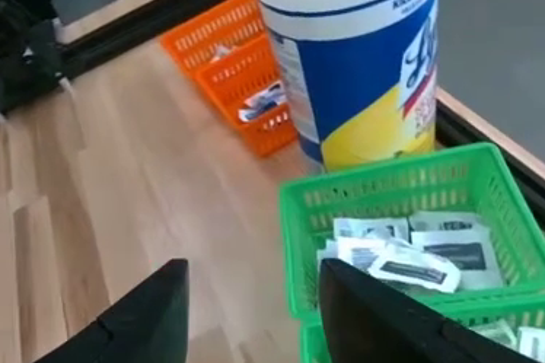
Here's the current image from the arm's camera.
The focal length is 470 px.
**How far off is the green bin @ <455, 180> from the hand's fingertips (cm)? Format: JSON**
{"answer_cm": 28.7}

